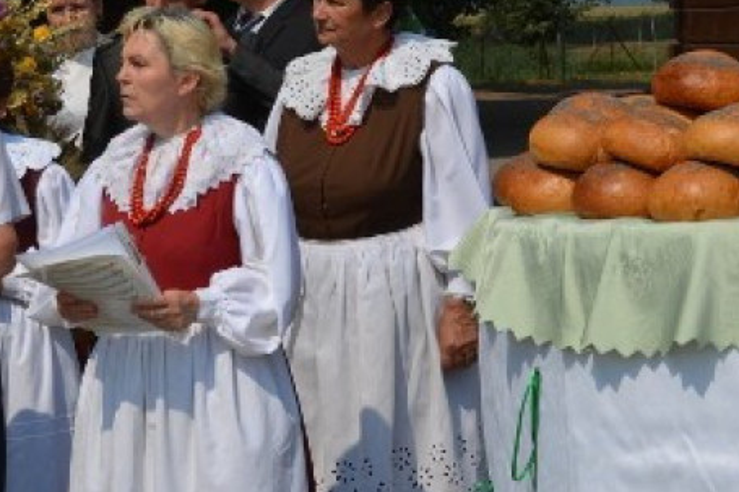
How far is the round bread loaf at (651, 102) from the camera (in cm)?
495.7
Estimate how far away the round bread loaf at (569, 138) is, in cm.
497.3
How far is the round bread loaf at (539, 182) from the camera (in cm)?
498.8
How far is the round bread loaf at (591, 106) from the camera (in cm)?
506.2
